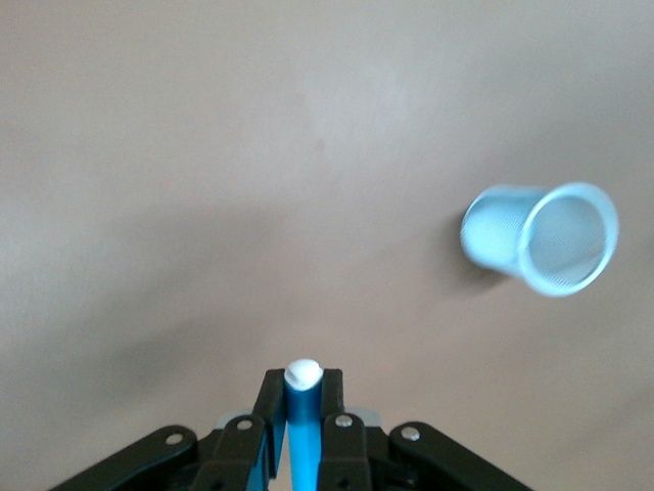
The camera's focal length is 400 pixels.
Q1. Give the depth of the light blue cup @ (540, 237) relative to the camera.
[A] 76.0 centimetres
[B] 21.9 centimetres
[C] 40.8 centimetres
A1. [C]

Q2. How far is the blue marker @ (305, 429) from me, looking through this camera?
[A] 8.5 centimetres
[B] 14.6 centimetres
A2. [B]

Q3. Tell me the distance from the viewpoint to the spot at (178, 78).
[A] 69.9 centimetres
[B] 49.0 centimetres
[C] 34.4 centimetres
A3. [C]

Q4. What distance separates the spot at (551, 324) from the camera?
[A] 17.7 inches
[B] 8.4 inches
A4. [A]

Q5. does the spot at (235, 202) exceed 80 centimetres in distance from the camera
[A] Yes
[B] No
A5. [B]

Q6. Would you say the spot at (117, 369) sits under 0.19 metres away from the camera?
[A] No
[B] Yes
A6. [A]

